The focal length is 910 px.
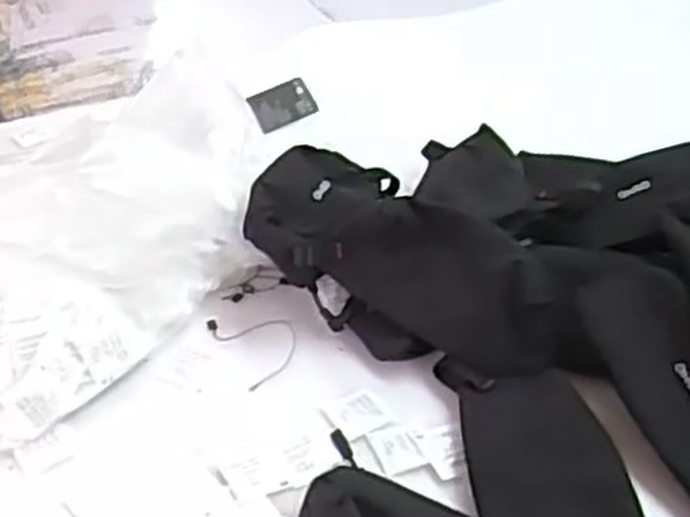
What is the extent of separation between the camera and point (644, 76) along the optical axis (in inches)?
56.85

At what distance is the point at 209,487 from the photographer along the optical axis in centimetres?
63.8

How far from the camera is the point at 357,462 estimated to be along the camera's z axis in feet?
2.182

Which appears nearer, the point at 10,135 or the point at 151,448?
the point at 151,448

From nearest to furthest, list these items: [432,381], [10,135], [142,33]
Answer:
[432,381]
[10,135]
[142,33]

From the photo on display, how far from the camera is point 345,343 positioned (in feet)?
2.503

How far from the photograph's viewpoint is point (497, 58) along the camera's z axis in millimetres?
1355

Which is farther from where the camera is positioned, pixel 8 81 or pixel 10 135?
pixel 8 81

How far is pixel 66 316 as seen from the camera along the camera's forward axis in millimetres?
703

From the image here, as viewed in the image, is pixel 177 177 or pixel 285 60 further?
pixel 285 60

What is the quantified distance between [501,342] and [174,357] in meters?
0.260

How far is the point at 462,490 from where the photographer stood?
651mm

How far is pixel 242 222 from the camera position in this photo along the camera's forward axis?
78.6 cm

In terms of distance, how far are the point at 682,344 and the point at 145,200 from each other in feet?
1.359

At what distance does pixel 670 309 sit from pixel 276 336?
0.993 ft

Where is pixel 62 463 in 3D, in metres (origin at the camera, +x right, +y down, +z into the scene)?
(-0.206, 0.150, 0.652)

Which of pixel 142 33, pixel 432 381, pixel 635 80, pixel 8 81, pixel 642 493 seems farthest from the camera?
pixel 635 80

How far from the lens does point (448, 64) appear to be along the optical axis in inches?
52.47

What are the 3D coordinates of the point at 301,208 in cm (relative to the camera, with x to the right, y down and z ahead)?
(-3.9, -4.4, 79.8)

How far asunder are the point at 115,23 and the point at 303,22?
11.27 inches

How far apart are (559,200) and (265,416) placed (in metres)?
0.318

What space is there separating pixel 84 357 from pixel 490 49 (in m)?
0.867

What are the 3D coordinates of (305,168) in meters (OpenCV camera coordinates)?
(-0.037, -0.083, 0.830)
